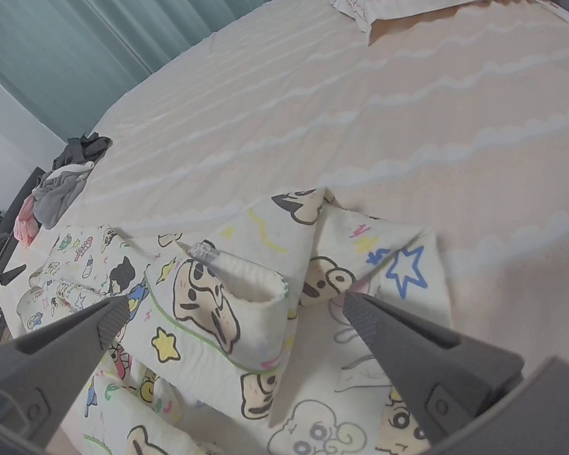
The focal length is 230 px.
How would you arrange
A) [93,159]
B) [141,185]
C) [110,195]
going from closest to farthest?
1. [141,185]
2. [110,195]
3. [93,159]

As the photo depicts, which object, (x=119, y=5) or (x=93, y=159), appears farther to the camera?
(x=119, y=5)

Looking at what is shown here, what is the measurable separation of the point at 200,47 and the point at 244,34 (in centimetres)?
38.4

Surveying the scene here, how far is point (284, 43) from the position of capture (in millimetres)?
364

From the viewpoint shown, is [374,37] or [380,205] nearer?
[380,205]

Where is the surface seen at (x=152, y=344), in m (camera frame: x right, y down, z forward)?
(-0.079, 0.079, 0.126)

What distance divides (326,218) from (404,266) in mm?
49

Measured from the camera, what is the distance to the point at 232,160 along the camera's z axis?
0.245 m

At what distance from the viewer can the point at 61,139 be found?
164.7 cm

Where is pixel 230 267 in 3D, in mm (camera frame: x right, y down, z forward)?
(-27, 21, 117)

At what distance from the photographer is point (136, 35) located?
0.956 metres

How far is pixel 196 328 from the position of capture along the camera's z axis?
115mm

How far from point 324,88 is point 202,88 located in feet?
1.097

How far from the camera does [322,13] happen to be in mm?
362

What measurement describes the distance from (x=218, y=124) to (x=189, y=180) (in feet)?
0.346

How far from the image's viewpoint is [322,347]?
0.129m

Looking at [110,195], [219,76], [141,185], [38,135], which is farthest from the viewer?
[38,135]

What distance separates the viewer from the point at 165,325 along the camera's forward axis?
0.126 metres

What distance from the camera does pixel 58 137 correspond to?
5.316ft

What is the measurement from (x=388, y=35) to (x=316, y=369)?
14.59 inches

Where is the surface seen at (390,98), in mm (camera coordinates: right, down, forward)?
(107, -115, 192)

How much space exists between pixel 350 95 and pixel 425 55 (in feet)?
0.351

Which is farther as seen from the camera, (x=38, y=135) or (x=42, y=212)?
(x=38, y=135)
